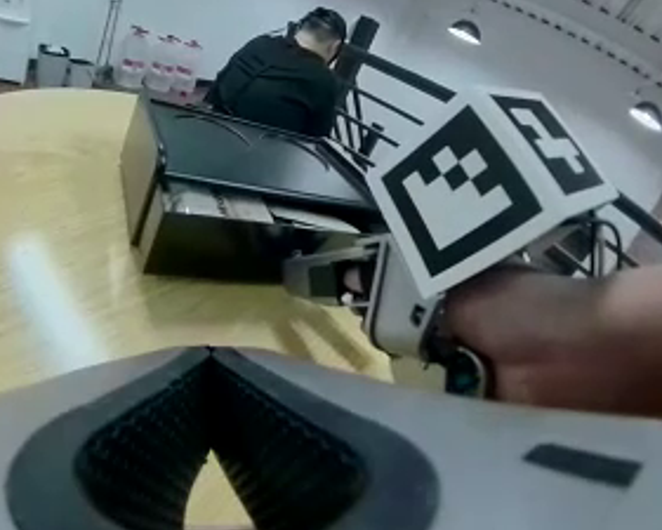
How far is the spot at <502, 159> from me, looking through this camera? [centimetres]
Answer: 13.8 cm
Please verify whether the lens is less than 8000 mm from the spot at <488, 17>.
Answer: yes
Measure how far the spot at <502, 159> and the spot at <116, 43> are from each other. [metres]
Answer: 3.114 m
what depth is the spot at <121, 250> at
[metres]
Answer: 0.243 m
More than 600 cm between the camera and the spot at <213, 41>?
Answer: no
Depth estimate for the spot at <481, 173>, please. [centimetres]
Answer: 14.3 cm
